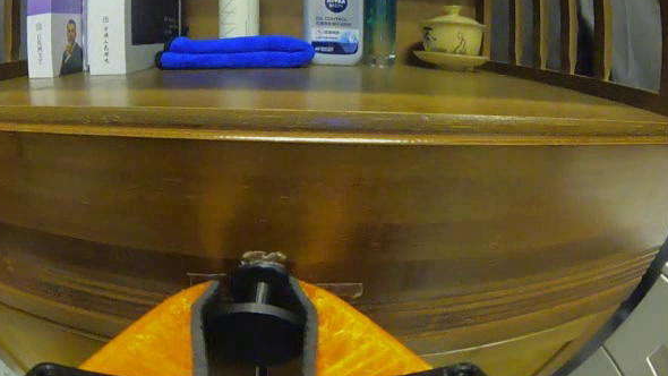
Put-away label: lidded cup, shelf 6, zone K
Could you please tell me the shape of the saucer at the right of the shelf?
Round
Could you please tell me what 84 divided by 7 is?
84 divided by 7 is 12.
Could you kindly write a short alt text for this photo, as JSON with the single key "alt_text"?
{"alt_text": "An orange and black gripper in front of a wooden cabinet with toiletries, boxes and a lidded cup on top"}
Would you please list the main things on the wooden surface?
Boxes, folded cloth, bottles, lidded cup on a saucer
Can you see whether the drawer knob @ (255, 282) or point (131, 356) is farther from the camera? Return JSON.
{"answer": "drawer knob @ (255, 282)"}
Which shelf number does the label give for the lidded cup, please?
Shelf 6
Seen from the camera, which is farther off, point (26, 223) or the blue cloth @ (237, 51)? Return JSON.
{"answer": "blue cloth @ (237, 51)"}
